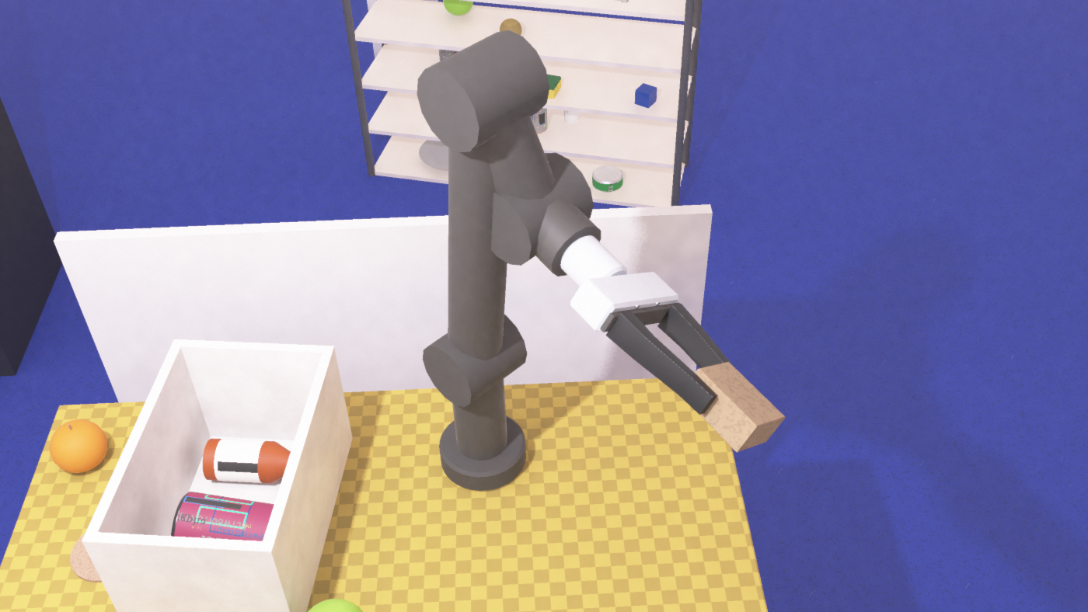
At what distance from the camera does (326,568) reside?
4.388 feet

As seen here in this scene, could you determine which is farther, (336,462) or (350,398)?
(350,398)

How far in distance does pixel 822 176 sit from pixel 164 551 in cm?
237.8

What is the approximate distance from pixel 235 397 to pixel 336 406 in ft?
0.460

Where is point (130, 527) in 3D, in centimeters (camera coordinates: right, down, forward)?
(-46.1, 24.7, 125.4)

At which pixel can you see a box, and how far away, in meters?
[738, 408], 0.987 meters

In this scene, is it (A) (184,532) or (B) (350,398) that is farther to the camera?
(B) (350,398)

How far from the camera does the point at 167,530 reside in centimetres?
135.9

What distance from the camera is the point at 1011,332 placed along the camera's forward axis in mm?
2673

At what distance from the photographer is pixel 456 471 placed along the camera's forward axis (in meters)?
1.403

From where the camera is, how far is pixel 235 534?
1.259m

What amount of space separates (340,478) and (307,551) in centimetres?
15.3

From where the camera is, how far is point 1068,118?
3335 millimetres

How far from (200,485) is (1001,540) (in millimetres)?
1589

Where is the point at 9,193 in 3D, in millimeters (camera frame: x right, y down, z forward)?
(-1250, -263, 2635)

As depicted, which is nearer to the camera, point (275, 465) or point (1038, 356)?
point (275, 465)

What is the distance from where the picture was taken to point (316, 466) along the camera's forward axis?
1.315 meters
